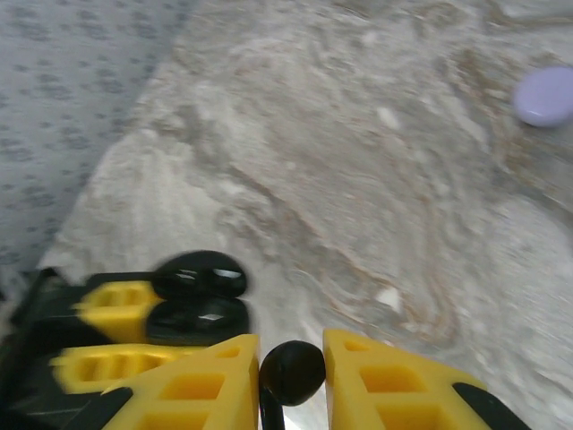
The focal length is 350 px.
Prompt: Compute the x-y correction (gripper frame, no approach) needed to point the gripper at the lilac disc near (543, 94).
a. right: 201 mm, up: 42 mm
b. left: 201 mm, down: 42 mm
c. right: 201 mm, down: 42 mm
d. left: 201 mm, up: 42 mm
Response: a

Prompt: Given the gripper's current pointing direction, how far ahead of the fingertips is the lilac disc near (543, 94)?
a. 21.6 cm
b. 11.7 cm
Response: a

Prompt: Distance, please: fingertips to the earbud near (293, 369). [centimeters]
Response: 0.8 cm

